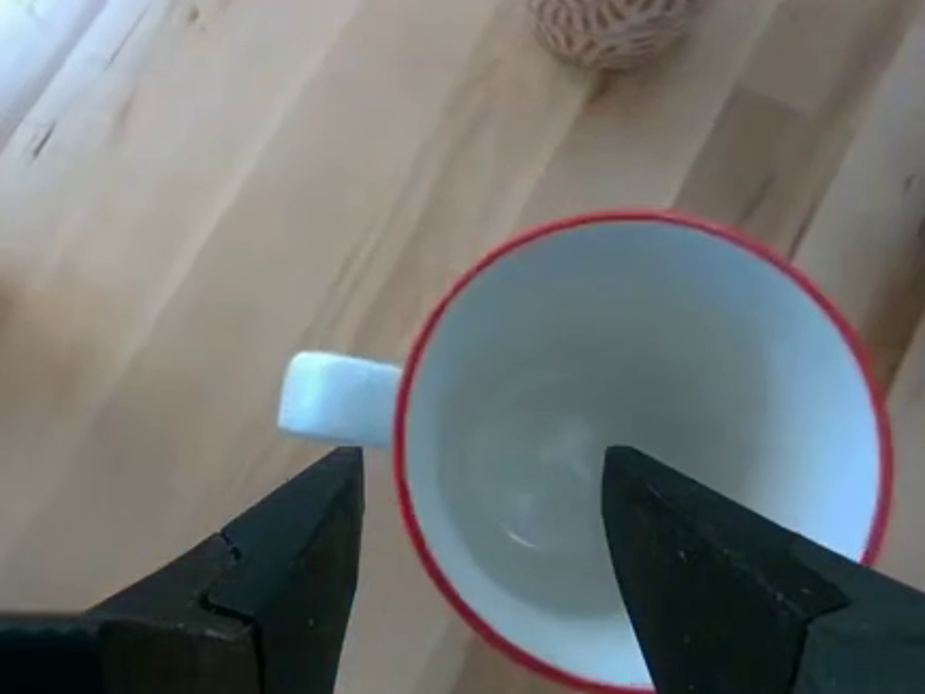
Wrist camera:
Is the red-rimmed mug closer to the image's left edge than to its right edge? no
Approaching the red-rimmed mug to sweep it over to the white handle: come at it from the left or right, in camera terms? right
